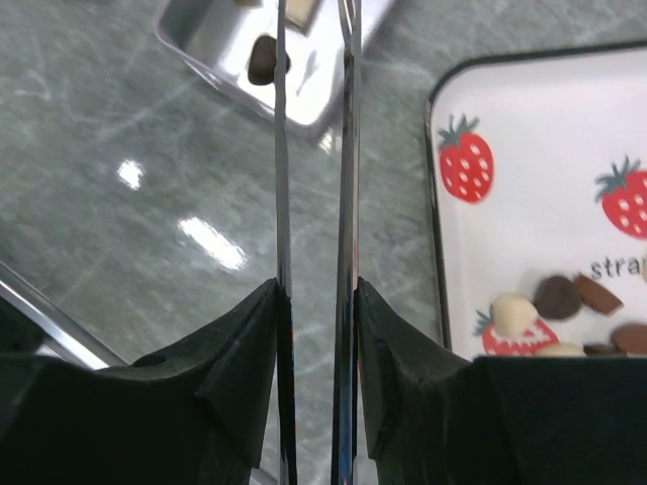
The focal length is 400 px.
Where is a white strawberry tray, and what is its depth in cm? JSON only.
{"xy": [529, 130], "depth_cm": 29.2}
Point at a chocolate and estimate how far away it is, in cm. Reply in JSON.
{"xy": [558, 297], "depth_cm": 28.0}
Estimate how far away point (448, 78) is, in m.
0.273
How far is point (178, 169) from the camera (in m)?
0.291
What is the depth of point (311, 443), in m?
0.312
